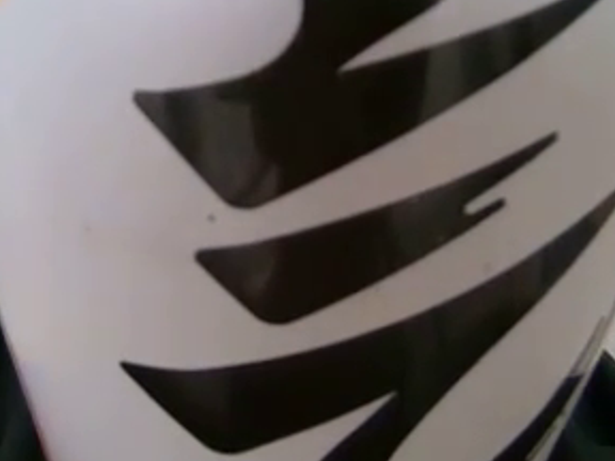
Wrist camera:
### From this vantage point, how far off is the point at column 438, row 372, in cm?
7 centimetres

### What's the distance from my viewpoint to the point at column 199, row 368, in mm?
63 millimetres

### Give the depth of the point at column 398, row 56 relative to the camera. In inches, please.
2 inches

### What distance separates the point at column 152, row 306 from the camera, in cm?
6 centimetres

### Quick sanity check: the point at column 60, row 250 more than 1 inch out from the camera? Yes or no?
yes

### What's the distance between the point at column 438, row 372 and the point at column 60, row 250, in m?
0.04 metres

